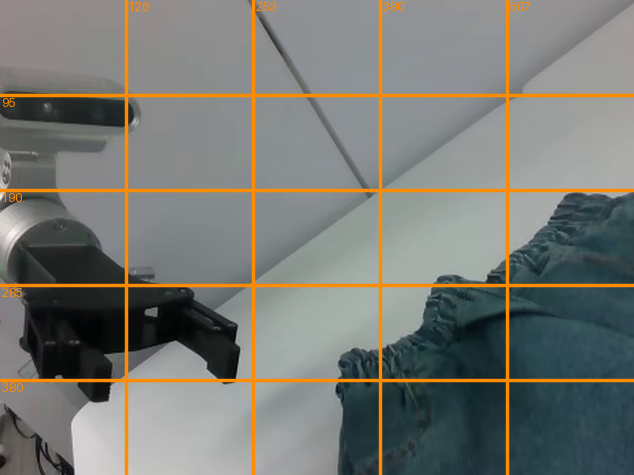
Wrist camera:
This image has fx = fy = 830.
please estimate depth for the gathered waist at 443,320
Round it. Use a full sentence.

Looking through the camera, the gathered waist at 443,320 is about 53 cm away.

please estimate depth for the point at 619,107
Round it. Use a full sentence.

The estimated depth of the point at 619,107 from the camera is 75 cm.

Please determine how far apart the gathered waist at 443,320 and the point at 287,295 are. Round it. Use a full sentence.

Going straight from the gathered waist at 443,320 to the point at 287,295 covers 31 cm.

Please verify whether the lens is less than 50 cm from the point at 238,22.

no

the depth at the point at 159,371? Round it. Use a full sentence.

By my estimate, the point at 159,371 is 84 cm from the camera.

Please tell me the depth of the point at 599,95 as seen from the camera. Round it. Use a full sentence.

From the lens, the point at 599,95 is about 81 cm away.

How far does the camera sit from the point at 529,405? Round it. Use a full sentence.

The camera is separated from the point at 529,405 by 44 cm.

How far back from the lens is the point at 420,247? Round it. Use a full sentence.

In this image, the depth of the point at 420,247 is roughly 73 cm.

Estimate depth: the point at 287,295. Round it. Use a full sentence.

The point at 287,295 is at a depth of 81 cm.

